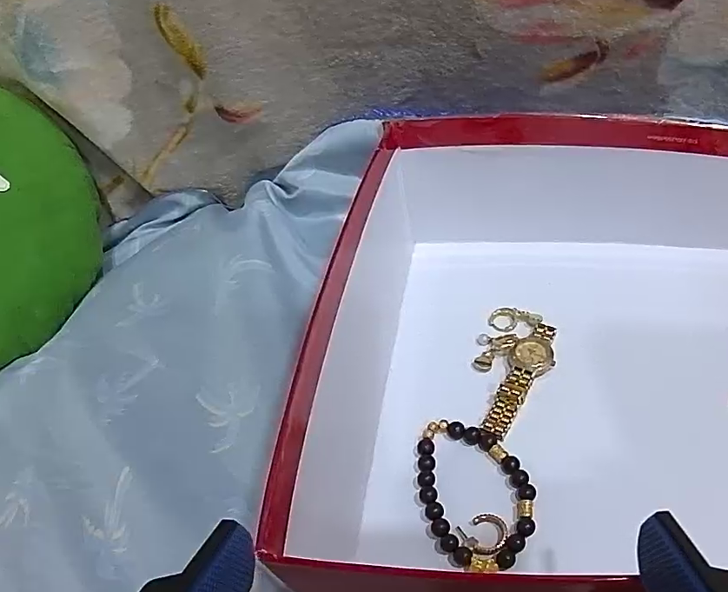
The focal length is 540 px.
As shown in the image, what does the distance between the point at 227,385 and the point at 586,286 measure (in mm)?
217

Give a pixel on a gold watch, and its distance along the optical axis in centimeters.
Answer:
[522, 372], 25.8 centimeters

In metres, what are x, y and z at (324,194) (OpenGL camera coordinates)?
(-0.031, 0.077, -0.399)

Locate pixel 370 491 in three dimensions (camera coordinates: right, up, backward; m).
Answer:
(0.002, -0.087, -0.230)

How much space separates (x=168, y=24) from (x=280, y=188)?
0.535 ft

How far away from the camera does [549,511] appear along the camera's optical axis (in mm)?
205

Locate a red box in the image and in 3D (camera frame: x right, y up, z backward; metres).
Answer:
(320, 346), at (-0.015, -0.018, -0.191)

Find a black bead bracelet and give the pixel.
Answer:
[433,494]

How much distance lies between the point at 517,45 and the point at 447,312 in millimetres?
206

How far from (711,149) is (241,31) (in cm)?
32.6

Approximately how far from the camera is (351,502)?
0.208 m

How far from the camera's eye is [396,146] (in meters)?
0.303

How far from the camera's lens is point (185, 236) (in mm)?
423

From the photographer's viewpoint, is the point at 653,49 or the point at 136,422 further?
the point at 653,49

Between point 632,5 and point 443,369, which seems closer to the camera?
point 443,369

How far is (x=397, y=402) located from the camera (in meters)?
0.263

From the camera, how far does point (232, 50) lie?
0.370m

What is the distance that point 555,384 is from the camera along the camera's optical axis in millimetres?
252

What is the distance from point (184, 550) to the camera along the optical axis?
0.225 metres
